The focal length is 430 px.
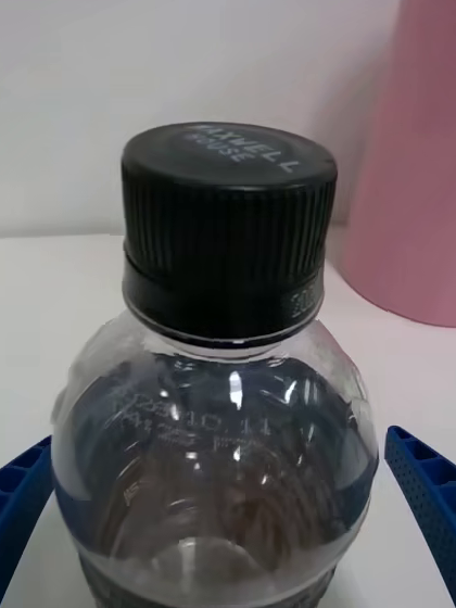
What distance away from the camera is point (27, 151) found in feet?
1.265

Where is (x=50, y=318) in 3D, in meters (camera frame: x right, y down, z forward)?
(-0.135, 0.011, 0.324)

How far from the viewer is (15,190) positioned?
0.403 meters

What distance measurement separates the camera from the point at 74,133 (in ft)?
1.254

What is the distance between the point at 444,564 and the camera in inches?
4.00

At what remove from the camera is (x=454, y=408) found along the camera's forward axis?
26.5cm

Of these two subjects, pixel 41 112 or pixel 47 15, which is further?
pixel 41 112

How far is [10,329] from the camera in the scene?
1.021 feet

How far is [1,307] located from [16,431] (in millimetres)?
134

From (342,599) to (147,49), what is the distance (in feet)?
1.294

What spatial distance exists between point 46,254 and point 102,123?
0.130 meters

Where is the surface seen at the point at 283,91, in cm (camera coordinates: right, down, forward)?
(5.0, -19.0, 38.9)

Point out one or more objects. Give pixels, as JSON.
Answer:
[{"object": "bottle", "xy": [215, 407]}]

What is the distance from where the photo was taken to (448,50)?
252 mm

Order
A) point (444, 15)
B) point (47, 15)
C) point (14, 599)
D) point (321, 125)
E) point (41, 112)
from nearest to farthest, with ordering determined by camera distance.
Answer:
point (14, 599) → point (444, 15) → point (47, 15) → point (41, 112) → point (321, 125)

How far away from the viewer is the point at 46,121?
37.4 cm
